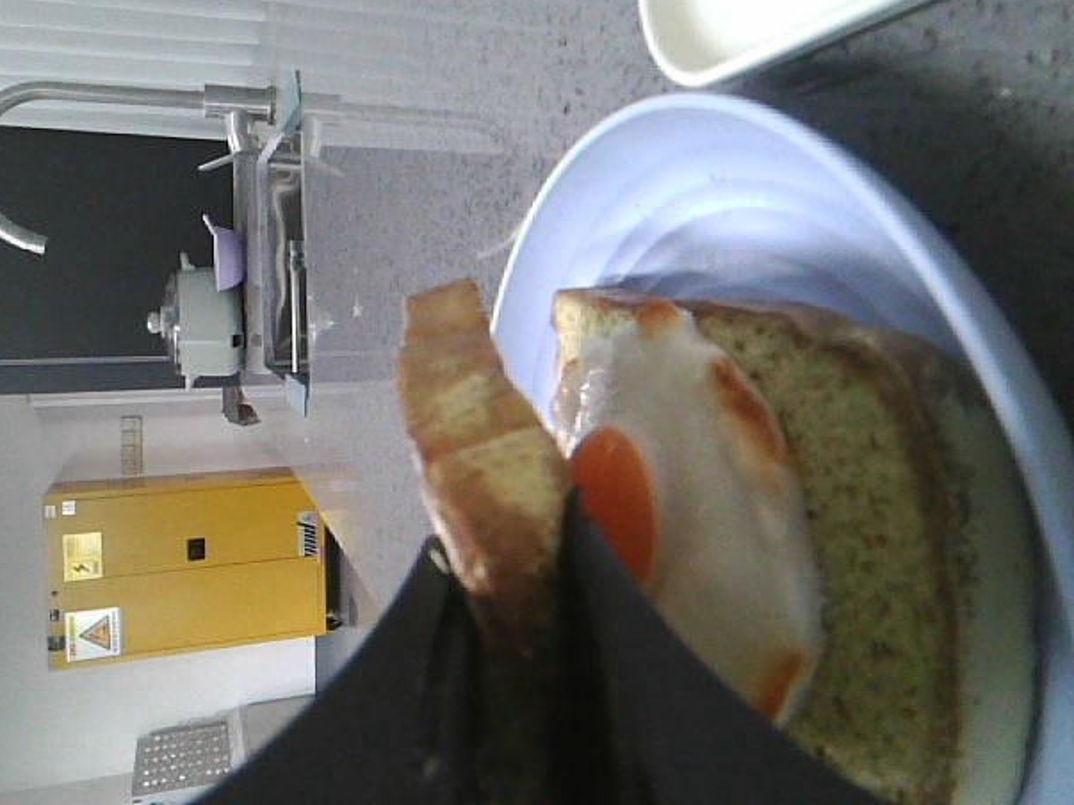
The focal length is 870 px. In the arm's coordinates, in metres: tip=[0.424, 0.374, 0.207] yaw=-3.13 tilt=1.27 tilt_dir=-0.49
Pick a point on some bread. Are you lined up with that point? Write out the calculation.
Bread: at (918, 702)
Going straight down, the gripper lands at: (906, 570)
Error right in the image ≈ -0.001 m
Error up in the image ≈ -0.020 m
Image right, in the arm's axes = (cos(yaw), sin(yaw)) = (cos(-3.13), sin(-3.13)) = (-1.000, -0.012)
Image up, in the arm's axes = (-sin(yaw), cos(yaw)) = (0.012, -1.000)
Move = error right * image right + error up * image up = -0.001 * (-1.000, -0.012) + (-0.020) * (0.012, -1.000) = (0.001, 0.020) m
New position = tip + move = (0.424, 0.374) + (0.001, 0.020) = (0.425, 0.394) m
Length of the move = sqrt(0.001^2 + 0.020^2) = 0.02002 m
Lined up (within 0.02 m)? 0.02002 >= 0.02, so no
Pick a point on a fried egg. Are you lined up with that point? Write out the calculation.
Fried egg: at (672, 440)
Going straight down, the gripper lands at: (906, 570)
Error right in the image ≈ -0.050 m
Error up in the image ≈ 0.022 m
Image right, in the arm's axes = (cos(yaw), sin(yaw)) = (cos(-3.13), sin(-3.13)) = (-1.000, -0.012)
Image up, in the arm's axes = (-sin(yaw), cos(yaw)) = (0.012, -1.000)
Move = error right * image right + error up * image up = -0.050 * (-1.000, -0.012) + 0.022 * (0.012, -1.000) = (0.050, -0.021) m
New position = tip + move = (0.424, 0.374) + (0.050, -0.021) = (0.474, 0.353) m
Length of the move = sqrt(0.050^2 + (-0.021)^2) = 0.054 m
Lined up (within 0.02 m)? 0.054 >= 0.02, so no
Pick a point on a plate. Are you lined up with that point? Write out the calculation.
Plate: at (695, 195)
Going straight down, the gripper lands at: (906, 570)
Error right in the image ≈ -0.072 m
Error up in the image ≈ 0.083 m
Image right, in the arm's axes = (cos(yaw), sin(yaw)) = (cos(-3.13), sin(-3.13)) = (-1.000, -0.012)
Image up, in the arm's axes = (-sin(yaw), cos(yaw)) = (0.012, -1.000)
Move = error right * image right + error up * image up = -0.072 * (-1.000, -0.012) + 0.083 * (0.012, -1.000) = (0.073, -0.082) m
New position = tip + move = (0.424, 0.374) + (0.073, -0.082) = (0.497, 0.292) m
Length of the move = sqrt(0.073^2 + (-0.082)^2) = 0.110 m
Lined up (within 0.02 m)? 0.110 >= 0.02, so no
